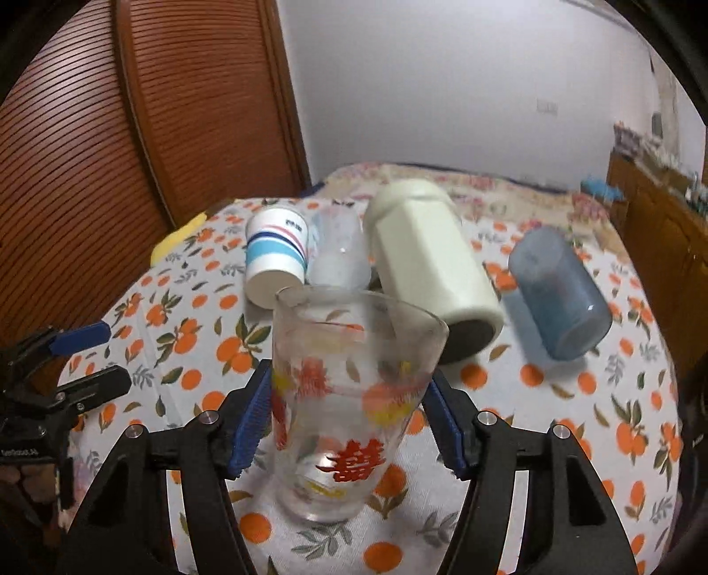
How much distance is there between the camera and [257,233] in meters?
0.237

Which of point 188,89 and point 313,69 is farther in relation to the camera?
point 313,69

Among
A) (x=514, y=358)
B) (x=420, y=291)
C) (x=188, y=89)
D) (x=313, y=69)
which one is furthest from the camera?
(x=313, y=69)

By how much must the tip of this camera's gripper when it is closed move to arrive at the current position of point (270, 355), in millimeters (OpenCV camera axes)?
(-62, 13, 79)

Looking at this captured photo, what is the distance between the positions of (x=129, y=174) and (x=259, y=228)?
0.690 m

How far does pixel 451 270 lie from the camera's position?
0.497 feet

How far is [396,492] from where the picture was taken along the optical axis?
124 mm

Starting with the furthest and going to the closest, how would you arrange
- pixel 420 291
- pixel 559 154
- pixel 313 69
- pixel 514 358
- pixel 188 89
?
pixel 313 69 → pixel 559 154 → pixel 188 89 → pixel 514 358 → pixel 420 291

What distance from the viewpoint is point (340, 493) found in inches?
3.71

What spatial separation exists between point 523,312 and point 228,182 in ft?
3.279

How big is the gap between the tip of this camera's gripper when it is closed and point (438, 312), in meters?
0.056

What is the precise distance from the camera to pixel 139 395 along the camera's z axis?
0.600 feet

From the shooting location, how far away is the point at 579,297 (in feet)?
0.451

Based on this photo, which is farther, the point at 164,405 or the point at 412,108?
the point at 412,108

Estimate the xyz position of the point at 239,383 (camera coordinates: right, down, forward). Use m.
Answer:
(-0.083, 0.070, 0.190)

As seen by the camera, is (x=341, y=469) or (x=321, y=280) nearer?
(x=341, y=469)

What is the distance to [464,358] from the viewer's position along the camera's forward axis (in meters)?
0.184

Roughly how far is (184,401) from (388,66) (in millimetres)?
2159

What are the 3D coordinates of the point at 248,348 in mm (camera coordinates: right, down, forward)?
(-82, 46, 216)

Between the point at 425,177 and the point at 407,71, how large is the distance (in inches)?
41.76

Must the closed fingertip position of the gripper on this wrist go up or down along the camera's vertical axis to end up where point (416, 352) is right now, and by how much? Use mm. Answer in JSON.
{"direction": "up", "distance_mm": 20}

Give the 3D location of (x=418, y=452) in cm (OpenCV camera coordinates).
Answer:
(4.3, 9.6, 14.1)

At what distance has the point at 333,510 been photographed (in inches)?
4.02

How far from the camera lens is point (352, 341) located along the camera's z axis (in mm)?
71

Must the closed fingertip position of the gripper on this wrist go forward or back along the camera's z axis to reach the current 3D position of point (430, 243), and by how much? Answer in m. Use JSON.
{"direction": "forward", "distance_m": 0.039}

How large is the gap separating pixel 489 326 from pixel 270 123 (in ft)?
3.986

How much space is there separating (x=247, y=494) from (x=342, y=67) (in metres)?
2.314
